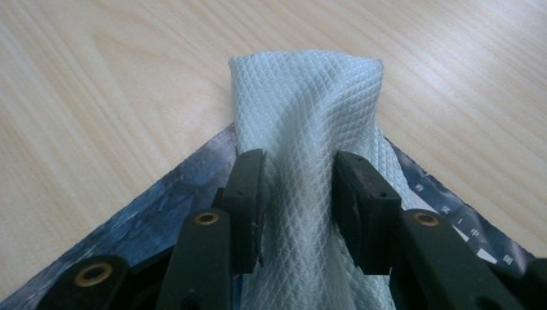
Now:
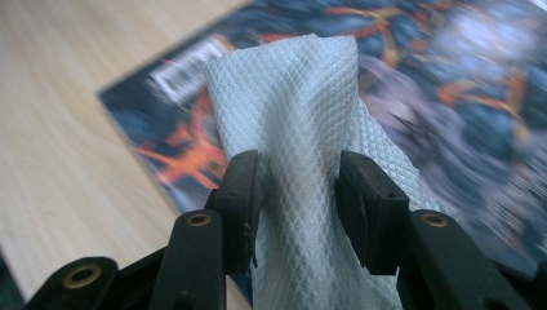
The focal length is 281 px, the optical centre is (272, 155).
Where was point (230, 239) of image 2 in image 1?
on the gripper
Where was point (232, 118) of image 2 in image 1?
moved
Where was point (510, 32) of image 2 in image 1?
out of view
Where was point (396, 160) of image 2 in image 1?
moved
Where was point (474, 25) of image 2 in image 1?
out of view
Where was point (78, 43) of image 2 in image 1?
out of view
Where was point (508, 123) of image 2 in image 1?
out of view
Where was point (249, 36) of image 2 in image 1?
out of view
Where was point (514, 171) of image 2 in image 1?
out of view
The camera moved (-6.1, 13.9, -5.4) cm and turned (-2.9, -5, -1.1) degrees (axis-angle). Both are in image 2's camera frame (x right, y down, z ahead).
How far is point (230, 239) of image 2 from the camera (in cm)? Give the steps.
Match in image 1: it moves with the camera, so can't triangulate
Depth: about 6.9 cm
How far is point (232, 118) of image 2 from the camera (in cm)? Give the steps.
Match in image 1: it moved, so can't triangulate
Depth: about 10.2 cm
